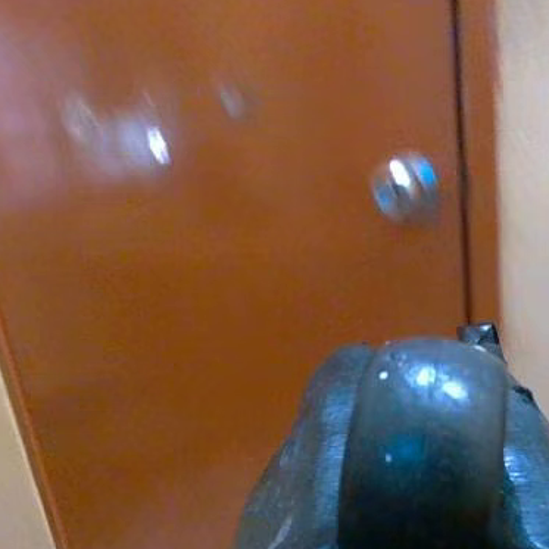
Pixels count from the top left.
The real width of the silver door knob is roughly 0.070 m.
